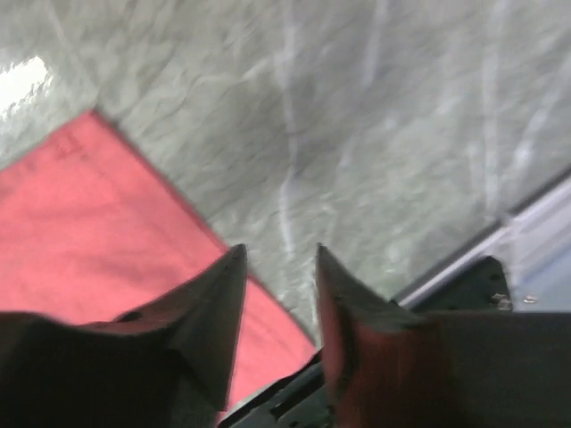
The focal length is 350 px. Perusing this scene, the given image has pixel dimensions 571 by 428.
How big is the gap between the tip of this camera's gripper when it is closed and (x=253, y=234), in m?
0.05

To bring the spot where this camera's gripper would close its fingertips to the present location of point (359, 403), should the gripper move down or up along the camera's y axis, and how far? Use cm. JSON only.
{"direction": "down", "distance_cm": 1.8}

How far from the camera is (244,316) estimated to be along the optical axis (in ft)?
0.69

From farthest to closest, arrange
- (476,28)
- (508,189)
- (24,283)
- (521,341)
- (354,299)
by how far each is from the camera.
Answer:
1. (508,189)
2. (476,28)
3. (24,283)
4. (354,299)
5. (521,341)

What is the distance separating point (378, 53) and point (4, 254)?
0.20m

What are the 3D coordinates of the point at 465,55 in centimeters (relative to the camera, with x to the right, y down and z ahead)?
(9.6, -8.7, 19.3)

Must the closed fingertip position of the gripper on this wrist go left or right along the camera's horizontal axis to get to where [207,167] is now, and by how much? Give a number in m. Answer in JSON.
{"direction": "left", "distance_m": 0.036}

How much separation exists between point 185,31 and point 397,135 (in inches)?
4.77

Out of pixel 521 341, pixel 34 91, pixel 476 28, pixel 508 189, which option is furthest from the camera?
pixel 508 189

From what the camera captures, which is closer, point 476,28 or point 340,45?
point 340,45

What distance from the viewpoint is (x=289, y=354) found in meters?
0.23

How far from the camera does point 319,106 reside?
0.18 m

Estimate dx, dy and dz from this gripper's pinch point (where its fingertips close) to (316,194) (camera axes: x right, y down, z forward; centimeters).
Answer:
(1.9, -2.8, 4.7)

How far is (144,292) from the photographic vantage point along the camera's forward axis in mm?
185

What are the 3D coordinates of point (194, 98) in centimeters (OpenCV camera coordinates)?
(-4.4, -5.1, 15.8)

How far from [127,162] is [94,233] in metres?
0.04

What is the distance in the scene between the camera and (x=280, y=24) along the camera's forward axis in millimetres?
157

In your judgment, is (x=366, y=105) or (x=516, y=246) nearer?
(x=366, y=105)

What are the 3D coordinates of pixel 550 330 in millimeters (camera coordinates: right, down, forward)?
(24, 11, 33)

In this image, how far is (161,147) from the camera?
0.528ft

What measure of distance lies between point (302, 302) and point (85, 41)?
17.4 centimetres

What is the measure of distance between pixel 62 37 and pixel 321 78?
111mm

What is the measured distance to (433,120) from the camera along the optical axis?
0.664 feet

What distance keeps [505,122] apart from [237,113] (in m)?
0.17

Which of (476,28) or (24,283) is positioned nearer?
(24,283)

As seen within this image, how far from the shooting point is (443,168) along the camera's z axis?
0.22 metres

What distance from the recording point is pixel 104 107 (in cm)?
14.8
